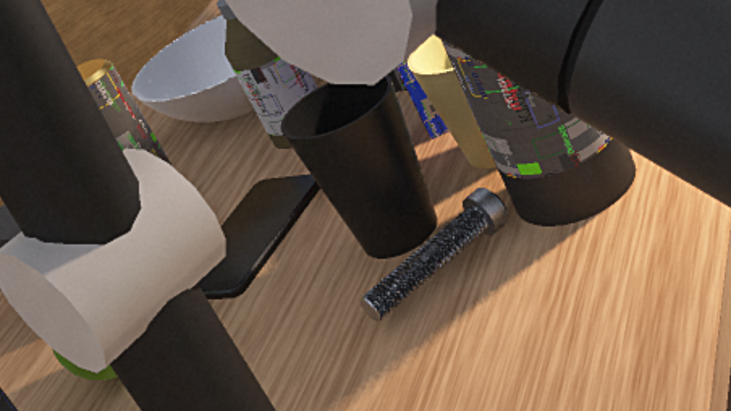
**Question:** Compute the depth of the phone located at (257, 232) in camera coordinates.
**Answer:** About 94.1 cm.

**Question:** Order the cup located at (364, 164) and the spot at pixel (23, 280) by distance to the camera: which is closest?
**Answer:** The spot at pixel (23, 280).

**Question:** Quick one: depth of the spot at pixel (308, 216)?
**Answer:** About 94.6 cm.

